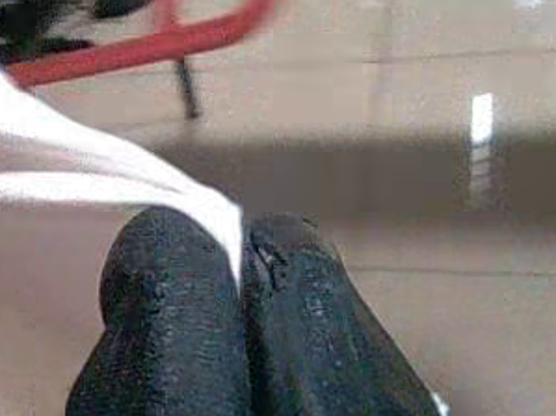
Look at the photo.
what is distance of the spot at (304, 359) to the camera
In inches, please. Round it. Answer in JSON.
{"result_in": 3}

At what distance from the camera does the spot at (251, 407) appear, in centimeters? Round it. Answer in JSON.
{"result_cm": 6}

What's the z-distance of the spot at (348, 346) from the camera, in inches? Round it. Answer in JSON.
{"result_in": 3}

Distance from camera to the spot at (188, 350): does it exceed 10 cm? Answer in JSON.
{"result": false}

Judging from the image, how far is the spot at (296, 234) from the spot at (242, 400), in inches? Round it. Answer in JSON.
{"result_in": 1}

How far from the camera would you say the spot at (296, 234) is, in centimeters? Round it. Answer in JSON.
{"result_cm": 9}

